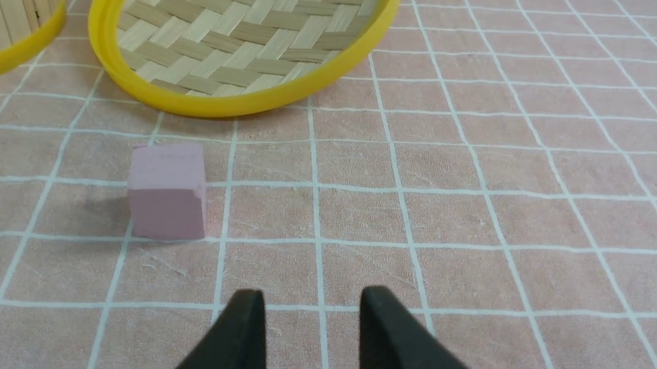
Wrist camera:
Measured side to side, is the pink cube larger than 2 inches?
No
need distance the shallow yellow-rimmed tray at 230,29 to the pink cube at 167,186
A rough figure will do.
~8 inches
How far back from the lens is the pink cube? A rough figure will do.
Roughly 10 inches.
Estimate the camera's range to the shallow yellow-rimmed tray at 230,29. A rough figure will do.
That's 17 inches.
